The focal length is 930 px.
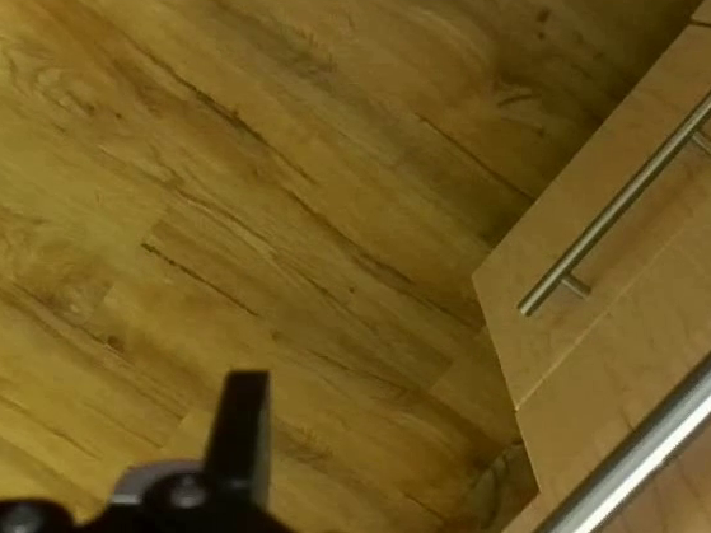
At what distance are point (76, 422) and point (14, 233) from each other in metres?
0.242

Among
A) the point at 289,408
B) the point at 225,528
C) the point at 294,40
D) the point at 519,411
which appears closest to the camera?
the point at 225,528

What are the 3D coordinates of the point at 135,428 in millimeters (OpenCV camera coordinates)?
(-264, 194, 1113)

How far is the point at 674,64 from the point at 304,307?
462mm

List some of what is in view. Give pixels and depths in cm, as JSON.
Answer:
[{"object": "brown plank floor", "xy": [52, 221], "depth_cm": 102.5}]

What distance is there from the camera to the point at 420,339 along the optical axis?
3.478 ft

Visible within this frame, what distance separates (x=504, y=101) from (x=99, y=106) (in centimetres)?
42.0

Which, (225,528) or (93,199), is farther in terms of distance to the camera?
(93,199)

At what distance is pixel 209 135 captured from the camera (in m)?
0.989

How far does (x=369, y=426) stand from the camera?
1.103m

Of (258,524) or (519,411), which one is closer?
(258,524)

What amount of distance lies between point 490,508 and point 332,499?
7.68 inches

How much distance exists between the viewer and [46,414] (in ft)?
3.645

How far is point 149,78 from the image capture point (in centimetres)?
97.1

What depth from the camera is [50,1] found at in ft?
3.118

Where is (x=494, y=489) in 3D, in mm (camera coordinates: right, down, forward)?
(169, 273, 1130)

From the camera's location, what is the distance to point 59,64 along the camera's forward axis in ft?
3.180

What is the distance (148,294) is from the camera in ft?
3.447
